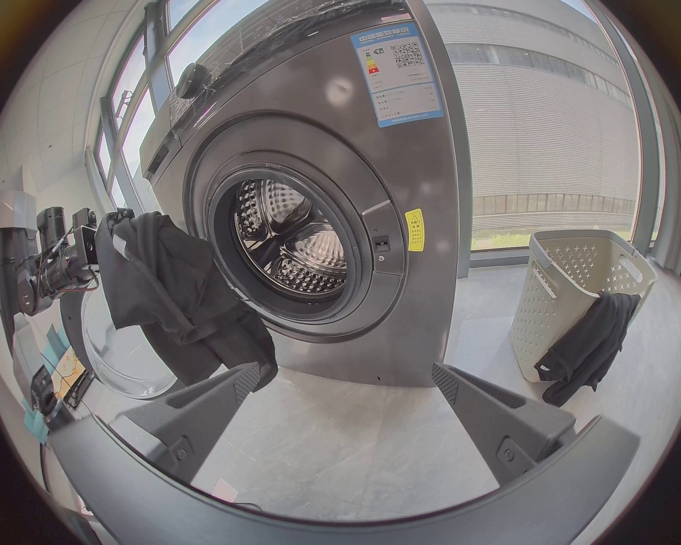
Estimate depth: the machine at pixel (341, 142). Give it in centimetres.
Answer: Around 18.0 cm
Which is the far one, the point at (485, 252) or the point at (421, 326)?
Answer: The point at (485, 252)
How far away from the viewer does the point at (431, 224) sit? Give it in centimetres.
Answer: Around 20.2 cm
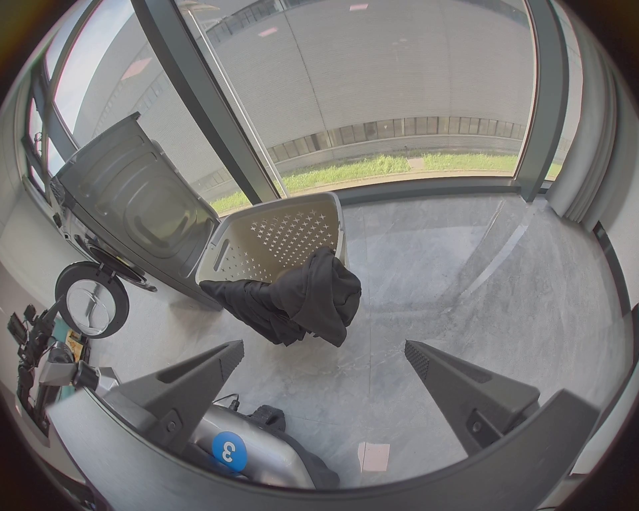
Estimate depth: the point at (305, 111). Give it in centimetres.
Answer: Around 57.0 cm
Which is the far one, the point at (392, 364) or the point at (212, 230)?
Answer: The point at (212, 230)
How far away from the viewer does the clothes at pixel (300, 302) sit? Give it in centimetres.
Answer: Around 28.3 cm
